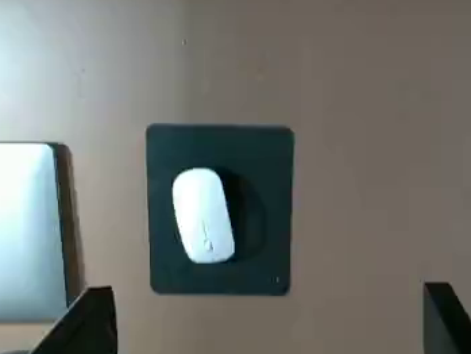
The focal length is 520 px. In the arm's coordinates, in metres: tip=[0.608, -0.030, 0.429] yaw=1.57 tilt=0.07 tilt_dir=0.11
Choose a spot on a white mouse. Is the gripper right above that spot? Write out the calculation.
White mouse: pixel (203, 222)
Spot straight below the gripper: (293, 83)
Gap right in the picture: about -0.100 m
Gap up in the picture: about -0.147 m
Picture right, in the arm's axes = (cos(yaw), sin(yaw)) = (cos(1.57), sin(1.57)) = (0.001, 1.000)
Picture up, in the arm's axes = (-sin(yaw), cos(yaw)) = (-1.000, 0.001)
Move = gap right * picture right + gap up * picture up = -0.100 * (0.001, 1.000) + (-0.147) * (-1.000, 0.001) = (0.147, -0.100) m
Goal = tip + move = (0.608, -0.030) + (0.147, -0.100) = (0.755, -0.130) m
Length of the move = sqrt(0.147^2 + (-0.100)^2) = 0.178 m
Lined up (within 0.02 m)? 0.178 >= 0.02, so no
